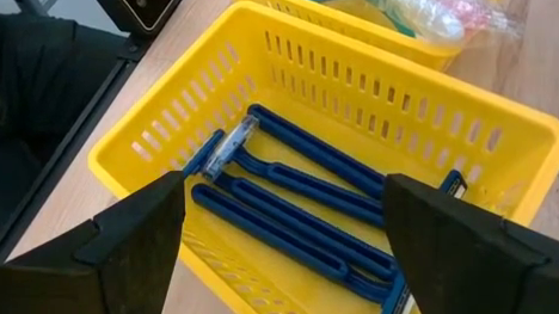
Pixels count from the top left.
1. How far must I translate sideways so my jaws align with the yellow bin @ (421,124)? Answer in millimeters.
From here, 67mm right.
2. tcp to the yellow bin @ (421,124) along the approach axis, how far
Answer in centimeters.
That'd be 6.2cm.
